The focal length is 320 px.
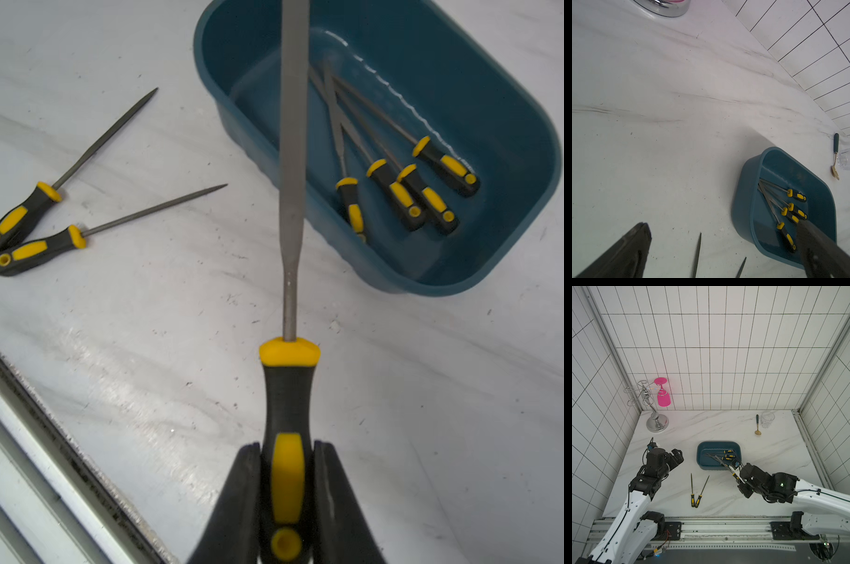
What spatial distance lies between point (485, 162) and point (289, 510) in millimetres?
293

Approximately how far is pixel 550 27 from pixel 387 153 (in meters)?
0.235

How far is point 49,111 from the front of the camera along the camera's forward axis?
10.23 inches

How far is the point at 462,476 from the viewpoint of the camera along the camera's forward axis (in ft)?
0.744

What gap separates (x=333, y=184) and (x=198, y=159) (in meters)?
0.113

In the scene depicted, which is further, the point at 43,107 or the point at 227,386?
the point at 43,107

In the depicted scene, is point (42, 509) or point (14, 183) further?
point (14, 183)

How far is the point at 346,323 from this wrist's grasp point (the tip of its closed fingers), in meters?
0.157

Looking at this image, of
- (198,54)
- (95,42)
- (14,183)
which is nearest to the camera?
(198,54)

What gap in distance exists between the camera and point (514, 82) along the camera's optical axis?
21.7 cm

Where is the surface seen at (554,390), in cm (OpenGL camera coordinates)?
(21.5, -7.9, -24.3)

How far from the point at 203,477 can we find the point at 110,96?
0.941 ft

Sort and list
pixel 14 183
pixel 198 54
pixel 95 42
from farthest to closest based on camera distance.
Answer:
pixel 95 42 > pixel 14 183 > pixel 198 54

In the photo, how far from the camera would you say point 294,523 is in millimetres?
73

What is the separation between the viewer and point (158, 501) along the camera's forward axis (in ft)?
0.696

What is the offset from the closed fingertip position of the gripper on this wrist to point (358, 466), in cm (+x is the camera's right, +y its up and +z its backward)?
(5.2, -7.2, -12.9)

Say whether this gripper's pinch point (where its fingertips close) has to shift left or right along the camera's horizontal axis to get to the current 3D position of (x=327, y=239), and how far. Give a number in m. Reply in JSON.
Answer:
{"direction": "right", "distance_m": 0.032}

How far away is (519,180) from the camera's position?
243 mm

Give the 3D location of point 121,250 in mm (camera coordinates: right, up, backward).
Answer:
(-121, 22, -242)

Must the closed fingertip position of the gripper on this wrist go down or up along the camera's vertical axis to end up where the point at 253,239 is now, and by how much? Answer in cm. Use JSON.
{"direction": "up", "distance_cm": 8.2}

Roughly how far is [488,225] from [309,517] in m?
0.258

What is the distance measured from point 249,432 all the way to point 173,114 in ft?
0.799

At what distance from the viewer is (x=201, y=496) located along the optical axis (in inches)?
8.43

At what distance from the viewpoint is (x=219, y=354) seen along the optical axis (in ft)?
0.762

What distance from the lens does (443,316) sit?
0.249 meters

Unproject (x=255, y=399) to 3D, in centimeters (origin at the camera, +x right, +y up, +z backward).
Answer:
(-1.9, -7.9, -22.8)
